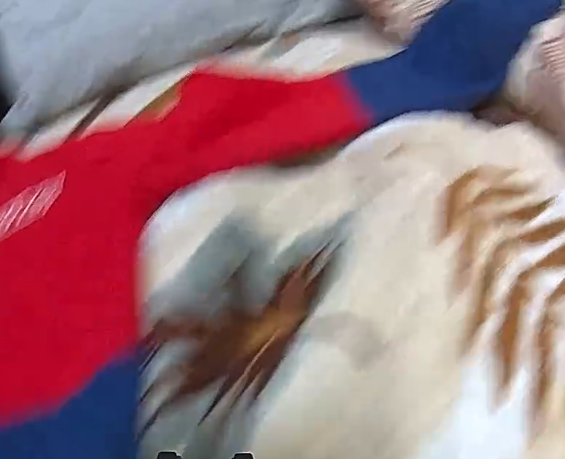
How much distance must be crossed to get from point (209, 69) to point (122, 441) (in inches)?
11.25

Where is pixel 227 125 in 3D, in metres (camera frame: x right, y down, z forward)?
(-0.036, -0.074, 0.310)

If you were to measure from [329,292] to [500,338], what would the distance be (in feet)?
0.251

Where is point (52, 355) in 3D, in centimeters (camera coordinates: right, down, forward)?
(-11.4, 5.9, 19.6)

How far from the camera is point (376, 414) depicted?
0.145m

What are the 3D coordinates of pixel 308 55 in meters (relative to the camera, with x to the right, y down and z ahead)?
(0.031, -0.176, 0.428)

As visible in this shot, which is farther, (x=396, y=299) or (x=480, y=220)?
(x=480, y=220)

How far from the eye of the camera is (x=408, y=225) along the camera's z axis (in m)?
0.195

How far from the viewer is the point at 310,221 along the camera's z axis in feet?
0.792

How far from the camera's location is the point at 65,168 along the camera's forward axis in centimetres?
36.4

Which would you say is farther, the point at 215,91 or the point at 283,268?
the point at 215,91

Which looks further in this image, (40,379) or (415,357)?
(40,379)

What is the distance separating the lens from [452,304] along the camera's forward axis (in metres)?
0.167

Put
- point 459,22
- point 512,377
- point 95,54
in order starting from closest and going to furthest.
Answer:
point 512,377, point 459,22, point 95,54

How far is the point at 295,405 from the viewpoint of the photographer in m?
0.153

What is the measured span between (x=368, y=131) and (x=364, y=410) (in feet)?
0.581

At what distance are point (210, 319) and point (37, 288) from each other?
0.130 meters

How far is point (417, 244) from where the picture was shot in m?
0.187

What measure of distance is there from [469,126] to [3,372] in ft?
1.022

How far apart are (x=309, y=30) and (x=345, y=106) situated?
240mm

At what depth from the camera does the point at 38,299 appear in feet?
0.774

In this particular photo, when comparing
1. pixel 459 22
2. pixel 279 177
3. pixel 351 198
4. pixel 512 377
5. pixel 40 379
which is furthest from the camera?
pixel 459 22

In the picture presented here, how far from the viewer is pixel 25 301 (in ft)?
0.785
